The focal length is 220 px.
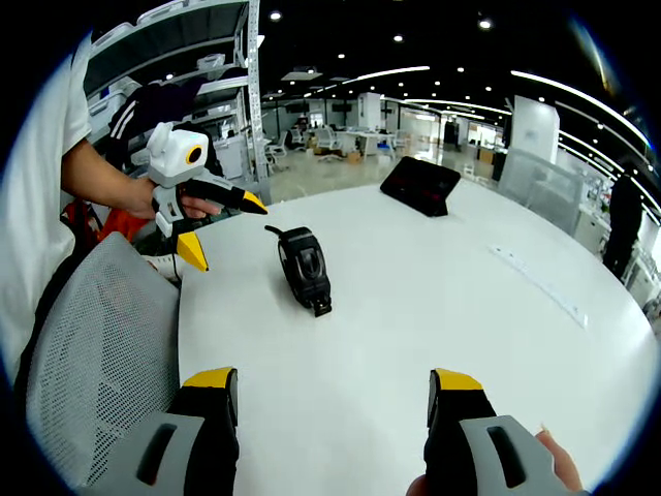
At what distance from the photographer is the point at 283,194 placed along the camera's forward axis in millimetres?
2765

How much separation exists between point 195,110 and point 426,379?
1.709m

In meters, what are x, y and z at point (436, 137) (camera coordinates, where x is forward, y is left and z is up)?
(4.491, -2.623, 3.186)

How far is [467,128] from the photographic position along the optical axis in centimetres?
405.5

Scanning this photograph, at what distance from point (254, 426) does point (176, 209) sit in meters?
0.245

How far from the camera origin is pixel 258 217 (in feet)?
1.694

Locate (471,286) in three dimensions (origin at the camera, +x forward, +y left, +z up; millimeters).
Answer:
(292, -215, -38)

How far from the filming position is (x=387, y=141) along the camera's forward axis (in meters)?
4.283

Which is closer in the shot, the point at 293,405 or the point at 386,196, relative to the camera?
the point at 293,405

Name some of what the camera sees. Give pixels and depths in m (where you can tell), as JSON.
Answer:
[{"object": "mesh chair", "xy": [92, 350]}, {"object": "tape measure", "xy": [307, 268], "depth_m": 0.257}]

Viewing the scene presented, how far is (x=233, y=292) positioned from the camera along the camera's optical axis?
30.3cm

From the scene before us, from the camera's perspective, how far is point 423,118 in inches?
176.27

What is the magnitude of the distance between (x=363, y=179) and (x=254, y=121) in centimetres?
259.5

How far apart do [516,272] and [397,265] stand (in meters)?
0.251

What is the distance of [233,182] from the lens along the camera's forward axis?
104.9 cm

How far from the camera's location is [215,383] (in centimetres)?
7.5

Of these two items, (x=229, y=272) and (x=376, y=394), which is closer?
(x=376, y=394)

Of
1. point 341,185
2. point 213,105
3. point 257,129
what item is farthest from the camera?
point 341,185
